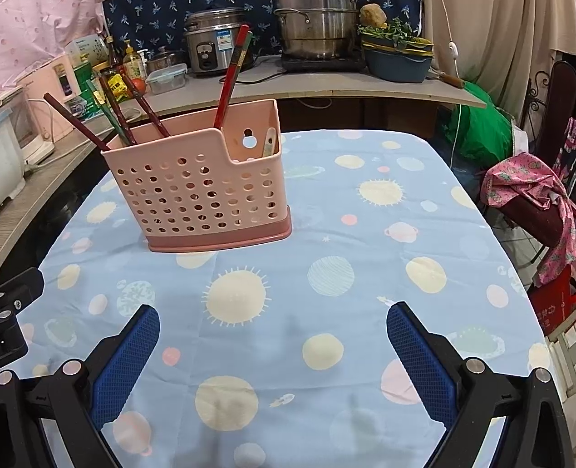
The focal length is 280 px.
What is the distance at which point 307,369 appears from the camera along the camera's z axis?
215 mm

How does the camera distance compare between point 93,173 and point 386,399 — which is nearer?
point 386,399

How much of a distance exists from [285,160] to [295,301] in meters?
0.265

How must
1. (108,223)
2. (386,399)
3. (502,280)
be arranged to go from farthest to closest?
(108,223) → (502,280) → (386,399)

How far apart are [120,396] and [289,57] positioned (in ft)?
3.266

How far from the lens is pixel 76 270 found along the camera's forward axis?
31.3 cm

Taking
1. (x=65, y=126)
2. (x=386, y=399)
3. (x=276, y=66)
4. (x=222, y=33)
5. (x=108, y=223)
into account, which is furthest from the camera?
(x=276, y=66)

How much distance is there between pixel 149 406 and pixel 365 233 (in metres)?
0.289

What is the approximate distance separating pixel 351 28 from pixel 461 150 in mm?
566

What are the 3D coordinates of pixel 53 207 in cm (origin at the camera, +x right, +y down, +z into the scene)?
(-60.0, -6.5, 53.4)

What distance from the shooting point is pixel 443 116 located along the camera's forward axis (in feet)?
2.725

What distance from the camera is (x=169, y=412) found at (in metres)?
0.190

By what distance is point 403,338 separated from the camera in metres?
0.095

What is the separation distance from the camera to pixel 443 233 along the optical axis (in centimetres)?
30.7

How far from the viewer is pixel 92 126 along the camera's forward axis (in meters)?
0.593

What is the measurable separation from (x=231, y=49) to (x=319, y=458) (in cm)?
106.3

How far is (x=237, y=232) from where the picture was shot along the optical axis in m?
0.312

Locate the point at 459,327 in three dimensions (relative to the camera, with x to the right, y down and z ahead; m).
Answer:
(0.164, 0.089, 0.222)

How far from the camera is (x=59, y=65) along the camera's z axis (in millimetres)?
488

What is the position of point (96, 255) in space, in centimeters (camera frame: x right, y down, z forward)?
(-27.1, 3.2, 33.2)

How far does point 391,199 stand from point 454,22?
1.065 m

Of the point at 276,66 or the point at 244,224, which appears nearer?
the point at 244,224

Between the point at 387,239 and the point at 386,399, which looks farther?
the point at 387,239
